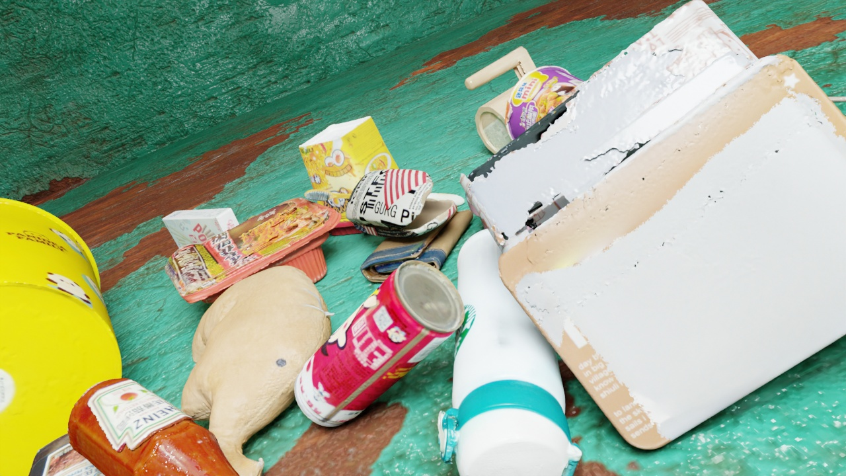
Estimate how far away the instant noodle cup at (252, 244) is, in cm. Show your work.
Edge pixels: (172, 282), (338, 213)
True size: about 20.6 cm
Apparent size = sqrt((338 - 172)^2 + (282 - 213)^2) = 180 px
Focal length: about 610 px
Distance = focal length * true size / apparent size = 610 * 20.6 / 180 = 69.8 cm
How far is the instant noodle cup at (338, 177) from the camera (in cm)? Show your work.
Edge pixels: (305, 141), (351, 226)
True size: about 12.5 cm
Apparent size = sqrt((351 - 305)^2 + (226 - 141)^2) = 97 px
Distance = focal length * true size / apparent size = 610 * 12.5 / 97 = 78.6 cm
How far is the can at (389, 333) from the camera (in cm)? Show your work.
Edge pixels: (307, 418), (448, 277)
True size: about 13.3 cm
Apparent size = sqrt((448 - 307)^2 + (418 - 277)^2) = 199 px
Distance = focal length * true size / apparent size = 610 * 13.3 / 199 = 40.8 cm
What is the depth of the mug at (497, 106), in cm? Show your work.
Edge pixels: (523, 47), (493, 152)
True size: about 14.9 cm
Apparent size = sqrt((523 - 493)^2 + (152 - 47)^2) = 109 px
Distance = focal length * true size / apparent size = 610 * 14.9 / 109 = 83.4 cm
